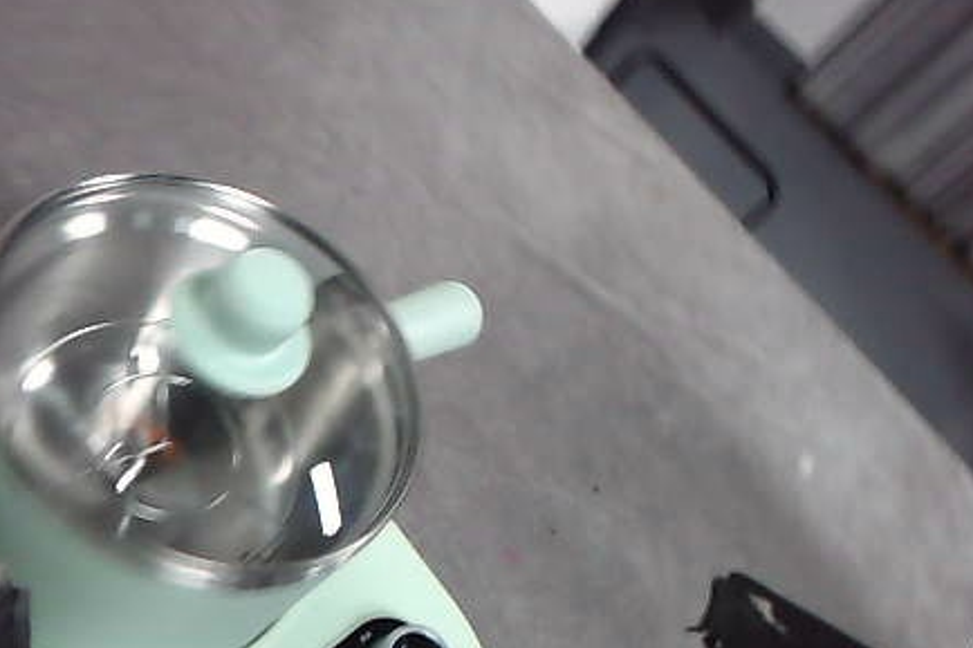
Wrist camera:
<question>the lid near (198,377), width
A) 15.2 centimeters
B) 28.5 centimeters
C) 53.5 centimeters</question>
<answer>A) 15.2 centimeters</answer>
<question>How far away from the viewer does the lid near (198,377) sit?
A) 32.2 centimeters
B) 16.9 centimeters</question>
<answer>A) 32.2 centimeters</answer>
